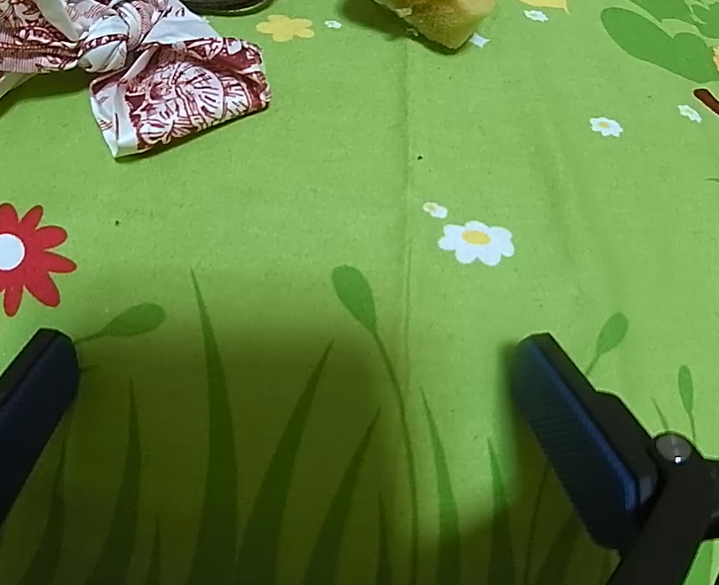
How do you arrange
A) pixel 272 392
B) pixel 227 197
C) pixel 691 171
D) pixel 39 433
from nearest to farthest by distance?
pixel 39 433 < pixel 272 392 < pixel 227 197 < pixel 691 171

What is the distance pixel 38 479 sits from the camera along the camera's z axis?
0.096 m

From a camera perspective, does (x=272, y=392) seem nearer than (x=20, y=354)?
No

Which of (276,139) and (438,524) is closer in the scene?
(438,524)

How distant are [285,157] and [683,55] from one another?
0.200 metres

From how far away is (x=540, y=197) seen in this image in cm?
14.6

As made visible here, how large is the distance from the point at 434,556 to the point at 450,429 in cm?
2.9

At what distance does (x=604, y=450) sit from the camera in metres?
0.081

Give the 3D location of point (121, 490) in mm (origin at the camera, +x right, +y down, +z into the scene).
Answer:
(-50, 46, 99)

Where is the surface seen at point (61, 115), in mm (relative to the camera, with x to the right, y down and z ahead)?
(-97, -55, 141)

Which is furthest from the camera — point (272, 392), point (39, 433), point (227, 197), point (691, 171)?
point (691, 171)

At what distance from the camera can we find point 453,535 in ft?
0.340

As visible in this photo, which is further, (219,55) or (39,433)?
(219,55)

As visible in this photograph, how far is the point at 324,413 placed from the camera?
113mm

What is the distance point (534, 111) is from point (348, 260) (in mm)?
88

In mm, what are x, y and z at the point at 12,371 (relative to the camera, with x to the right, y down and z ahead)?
(-67, 19, 85)

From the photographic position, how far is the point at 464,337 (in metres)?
0.124

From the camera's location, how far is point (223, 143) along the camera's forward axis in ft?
0.468

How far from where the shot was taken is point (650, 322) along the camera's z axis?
130 mm

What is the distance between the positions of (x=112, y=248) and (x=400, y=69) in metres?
0.110

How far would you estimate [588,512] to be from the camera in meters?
0.083

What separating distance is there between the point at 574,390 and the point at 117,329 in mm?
103

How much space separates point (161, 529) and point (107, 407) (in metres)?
0.031
